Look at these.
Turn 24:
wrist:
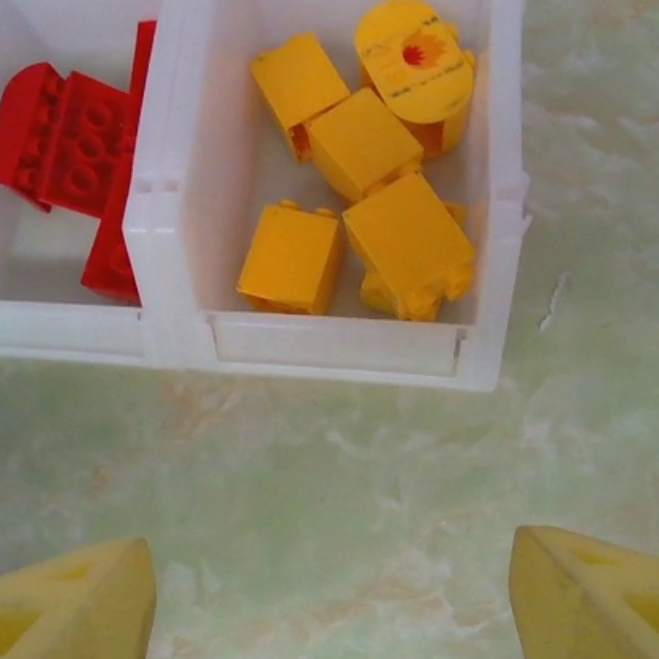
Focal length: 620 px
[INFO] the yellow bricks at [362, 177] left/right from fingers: 16 millimeters right.
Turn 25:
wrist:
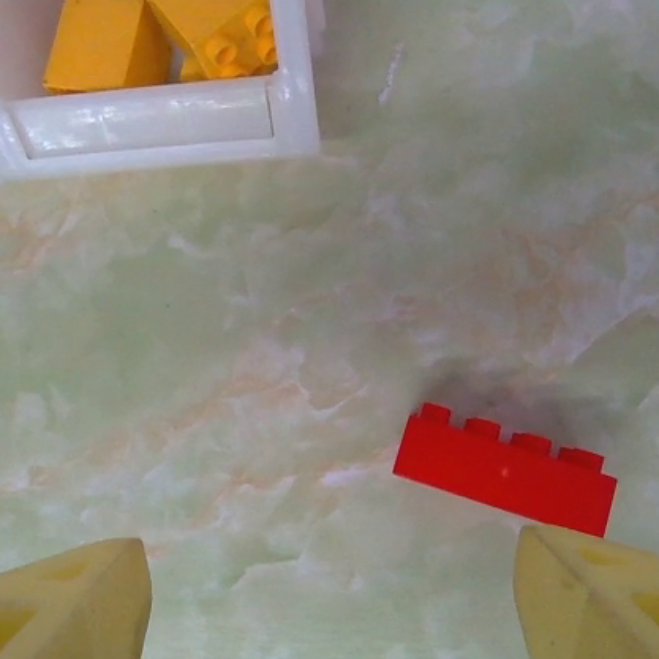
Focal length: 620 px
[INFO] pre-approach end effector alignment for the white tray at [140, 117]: 63 millimeters left; 47 millimeters up.
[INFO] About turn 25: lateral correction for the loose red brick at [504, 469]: Right.
